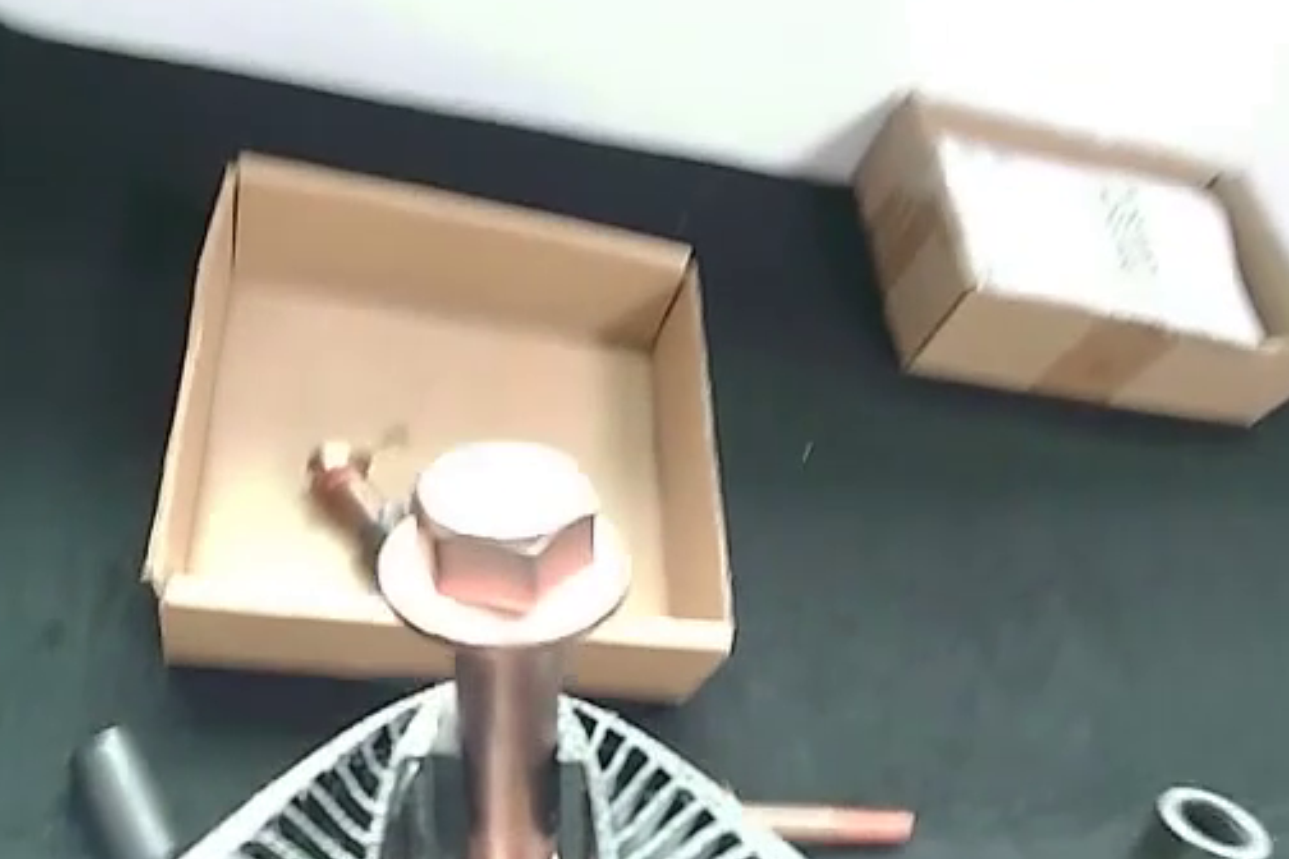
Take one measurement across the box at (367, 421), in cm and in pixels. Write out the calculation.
Physical size ~ 16.2 cm
Opposite edges: (177, 407), (715, 448)
Apparent size = sqrt((715 - 177)**2 + (448 - 407)**2) = 540 px
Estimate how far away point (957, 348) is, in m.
0.45
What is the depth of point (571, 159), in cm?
46.3
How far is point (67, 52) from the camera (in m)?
0.41
